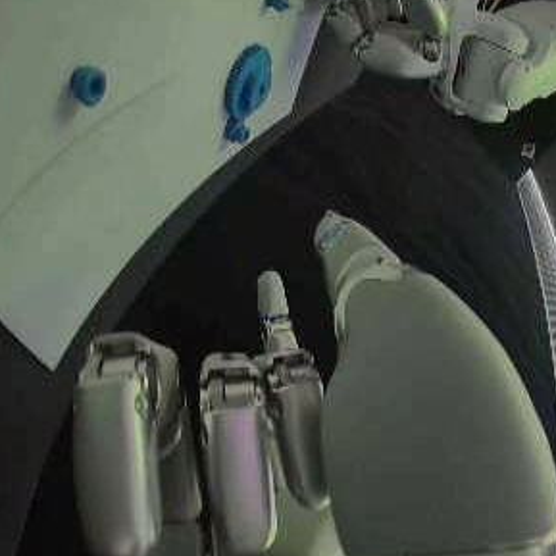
(1) Work out which of the point at (x=129, y=160) and the point at (x=535, y=137) is closer to the camera.
Solution: point at (x=129, y=160)
(2) The point at (x=531, y=199) is how far from the camera (m)? Digits only.
Solution: 1.91
(3) the depth at the point at (x=135, y=118) (m)? Digits only.
Solution: 0.15
(4) Which object has the greater depth, the point at (x=187, y=143) or the point at (x=553, y=316)?
Solution: point at (x=553, y=316)
(5) How far does the point at (x=545, y=272) lie from the point of view of this shot (m)? Digits only.
Solution: 1.49
(6) how far is it the point at (x=187, y=143) to the point at (x=553, y=316)
Report lengths in m. Digits only.
Solution: 2.50
